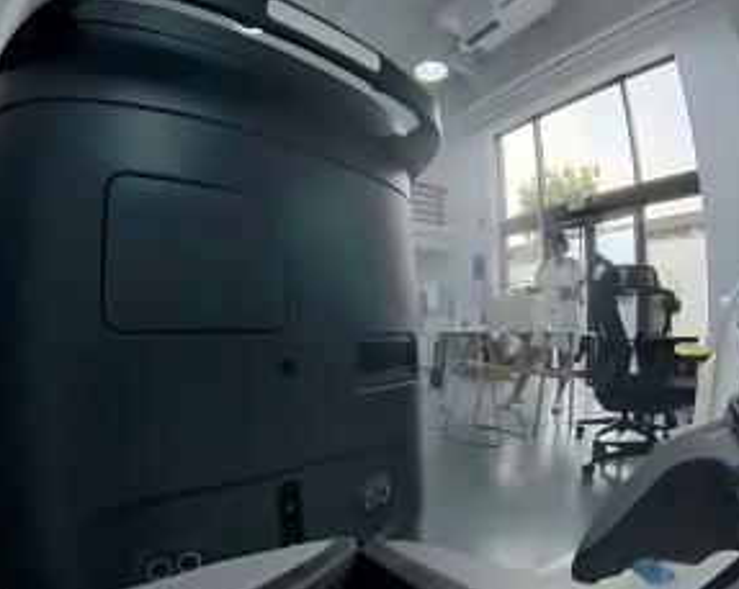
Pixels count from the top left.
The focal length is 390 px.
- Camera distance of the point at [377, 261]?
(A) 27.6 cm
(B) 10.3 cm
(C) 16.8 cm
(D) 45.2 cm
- D
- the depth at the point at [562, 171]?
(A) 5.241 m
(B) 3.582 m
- A
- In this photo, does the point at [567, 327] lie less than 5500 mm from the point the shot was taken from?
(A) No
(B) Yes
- B
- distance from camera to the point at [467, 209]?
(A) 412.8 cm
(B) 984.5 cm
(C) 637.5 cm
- C
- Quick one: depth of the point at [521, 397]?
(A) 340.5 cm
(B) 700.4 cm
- A
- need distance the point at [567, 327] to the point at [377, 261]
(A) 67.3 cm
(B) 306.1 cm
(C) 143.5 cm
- B
